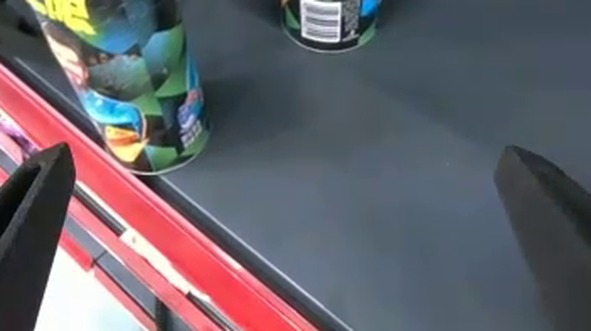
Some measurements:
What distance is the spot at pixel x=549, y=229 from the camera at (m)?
0.109 m
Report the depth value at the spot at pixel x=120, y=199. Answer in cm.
32.6 cm
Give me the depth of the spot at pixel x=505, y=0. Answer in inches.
14.9 in
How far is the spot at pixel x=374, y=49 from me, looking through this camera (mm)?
355 mm
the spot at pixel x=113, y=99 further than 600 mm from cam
nope
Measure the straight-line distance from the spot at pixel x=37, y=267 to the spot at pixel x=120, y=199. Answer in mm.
232 mm
